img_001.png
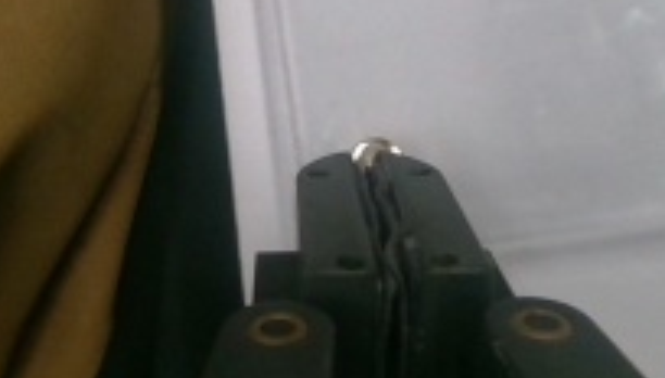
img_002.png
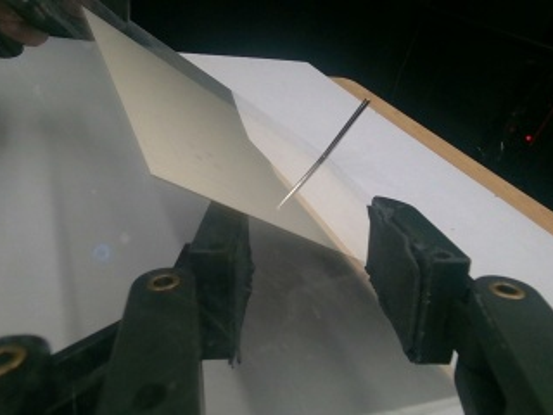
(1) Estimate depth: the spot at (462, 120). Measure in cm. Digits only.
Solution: 155.8
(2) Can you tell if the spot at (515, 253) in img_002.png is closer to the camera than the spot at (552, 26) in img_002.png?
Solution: Yes
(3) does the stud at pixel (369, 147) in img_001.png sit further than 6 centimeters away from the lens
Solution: Yes
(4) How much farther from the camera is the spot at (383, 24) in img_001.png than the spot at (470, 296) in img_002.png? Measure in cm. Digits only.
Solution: 6.5
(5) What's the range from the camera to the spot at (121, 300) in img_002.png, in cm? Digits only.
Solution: 19.3
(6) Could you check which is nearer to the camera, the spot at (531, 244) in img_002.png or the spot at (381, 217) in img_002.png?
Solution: spot at (381, 217) in img_002.png
